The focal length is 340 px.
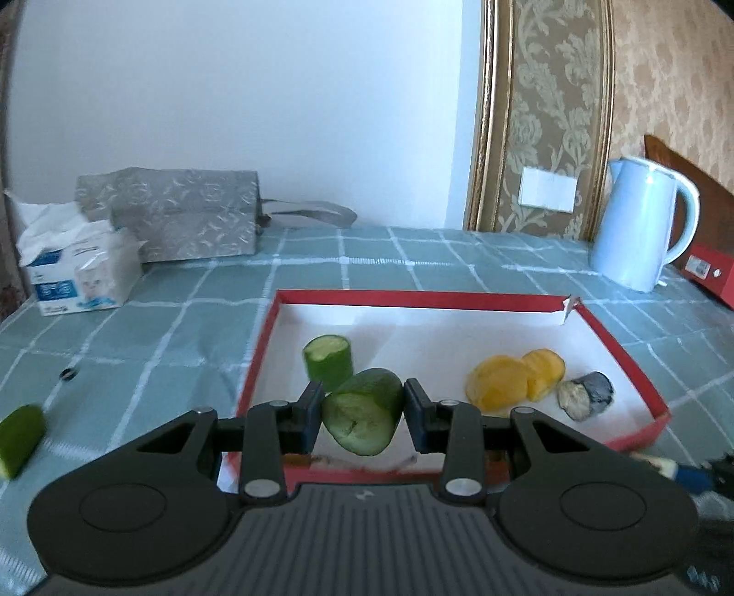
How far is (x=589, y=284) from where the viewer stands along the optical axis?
46.7 cm

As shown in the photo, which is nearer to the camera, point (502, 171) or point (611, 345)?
point (611, 345)

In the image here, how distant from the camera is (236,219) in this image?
0.43m

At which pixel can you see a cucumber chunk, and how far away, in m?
[363,415], 0.124 m

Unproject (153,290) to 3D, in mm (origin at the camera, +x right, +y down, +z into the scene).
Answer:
(-255, -19, 360)

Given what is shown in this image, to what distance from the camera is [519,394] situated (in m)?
0.23

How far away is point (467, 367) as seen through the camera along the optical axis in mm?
274

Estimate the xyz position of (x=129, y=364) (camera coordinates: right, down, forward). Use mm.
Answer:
(-203, 51, 244)

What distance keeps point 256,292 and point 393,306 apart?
6.14 inches

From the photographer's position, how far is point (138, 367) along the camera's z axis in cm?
24.3

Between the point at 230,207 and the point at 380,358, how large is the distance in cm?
30.1

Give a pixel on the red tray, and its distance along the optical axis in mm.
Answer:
[610, 339], 267 mm

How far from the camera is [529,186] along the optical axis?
0.68 m

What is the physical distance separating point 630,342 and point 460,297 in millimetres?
239

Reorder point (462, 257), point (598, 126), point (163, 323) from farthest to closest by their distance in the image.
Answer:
point (598, 126)
point (462, 257)
point (163, 323)

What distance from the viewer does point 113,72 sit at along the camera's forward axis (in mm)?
485

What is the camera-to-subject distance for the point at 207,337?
0.950ft

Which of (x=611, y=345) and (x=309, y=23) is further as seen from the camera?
(x=309, y=23)

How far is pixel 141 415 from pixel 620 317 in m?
0.55
